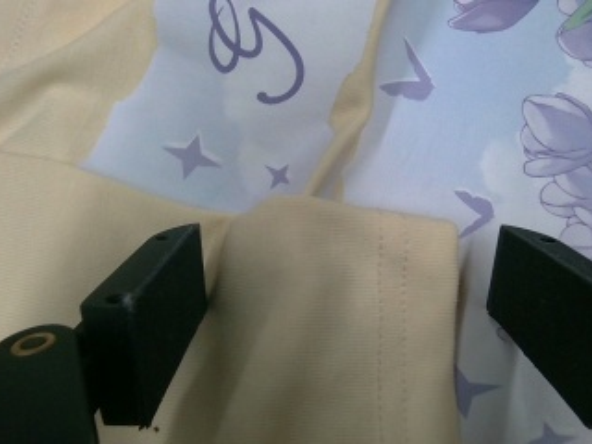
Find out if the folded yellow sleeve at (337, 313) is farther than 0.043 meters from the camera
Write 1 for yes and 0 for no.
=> 1
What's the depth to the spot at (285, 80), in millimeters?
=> about 116 millimeters
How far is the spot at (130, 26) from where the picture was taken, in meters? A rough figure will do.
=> about 0.12 meters
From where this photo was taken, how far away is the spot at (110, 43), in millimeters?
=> about 118 millimeters
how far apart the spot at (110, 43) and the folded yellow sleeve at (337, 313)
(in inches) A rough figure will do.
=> about 4 inches
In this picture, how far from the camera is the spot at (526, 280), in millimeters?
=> about 77 millimeters
